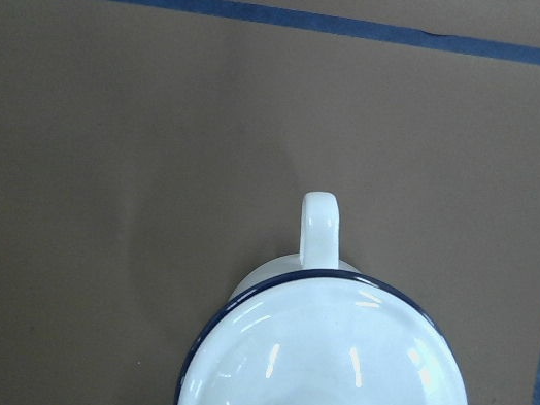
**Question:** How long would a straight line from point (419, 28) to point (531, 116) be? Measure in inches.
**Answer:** 3.3 inches

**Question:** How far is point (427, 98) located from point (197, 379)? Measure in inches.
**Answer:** 7.8 inches

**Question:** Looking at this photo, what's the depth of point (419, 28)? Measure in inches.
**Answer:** 10.7 inches

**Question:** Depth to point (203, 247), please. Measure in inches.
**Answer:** 10.9 inches

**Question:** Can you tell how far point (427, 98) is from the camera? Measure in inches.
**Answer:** 10.8 inches

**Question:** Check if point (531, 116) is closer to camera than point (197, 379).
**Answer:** No

